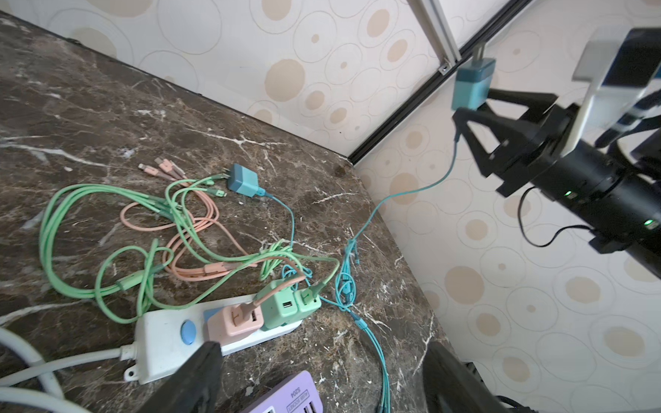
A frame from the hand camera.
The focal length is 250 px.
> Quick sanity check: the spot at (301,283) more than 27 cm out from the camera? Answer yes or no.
yes
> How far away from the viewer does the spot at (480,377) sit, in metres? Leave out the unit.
0.709
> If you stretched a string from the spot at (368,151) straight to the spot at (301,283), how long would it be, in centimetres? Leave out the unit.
65.6
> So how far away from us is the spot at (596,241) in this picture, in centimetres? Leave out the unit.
27.4
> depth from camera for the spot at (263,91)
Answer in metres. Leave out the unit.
0.607
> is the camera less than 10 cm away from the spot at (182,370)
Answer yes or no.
yes
